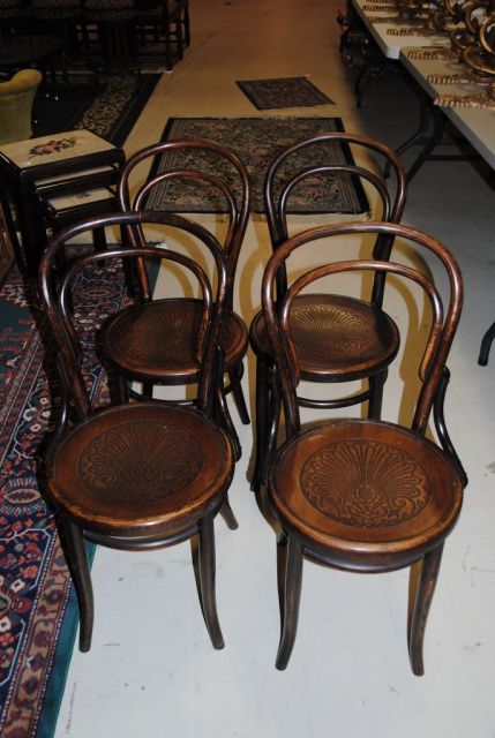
The maximum extent of the dark wood bentwood chair at 362,458 is roughly 91 cm.
Measured across, the dark wood bentwood chair at 362,458 comes to 36 cm.
The true width of the chair backrest loop at 377,266 is 40 cm.
The real width of the circular seat rim at 360,548 is roughly 36 cm.
Checking the patterned area rug at 259,159 against the circular seat rim at 360,548, the one with less depth is the circular seat rim.
